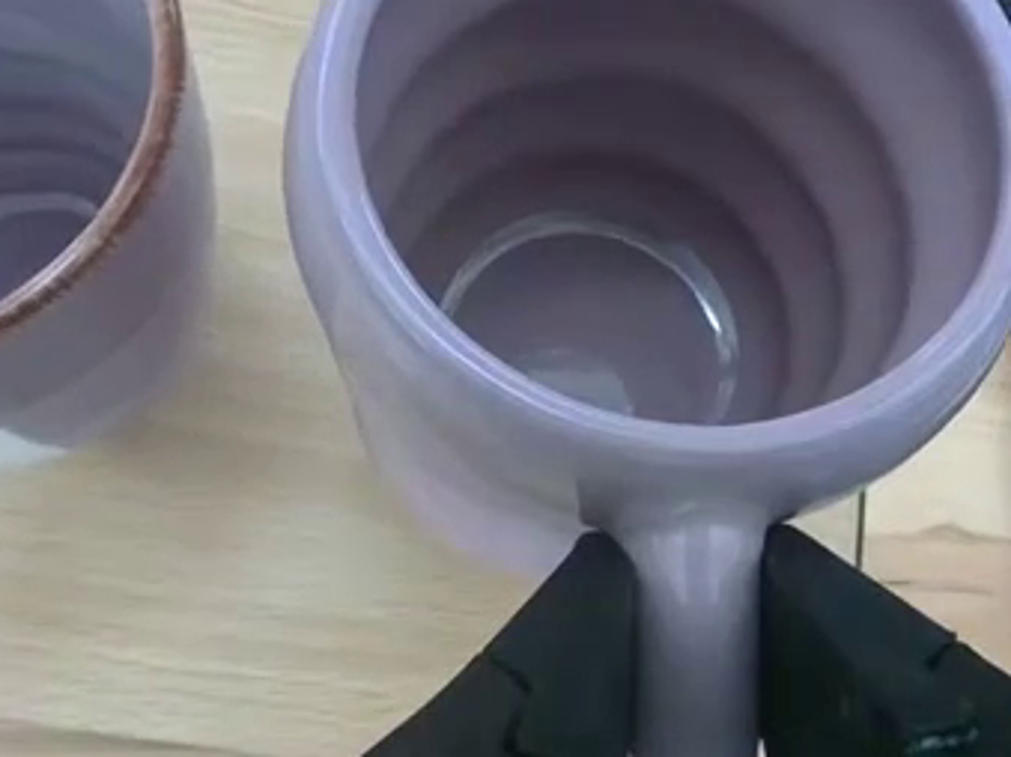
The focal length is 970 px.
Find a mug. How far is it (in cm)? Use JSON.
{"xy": [666, 144], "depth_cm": 16.0}
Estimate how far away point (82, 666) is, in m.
0.19
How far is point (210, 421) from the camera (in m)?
0.21
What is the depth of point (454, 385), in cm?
9.4
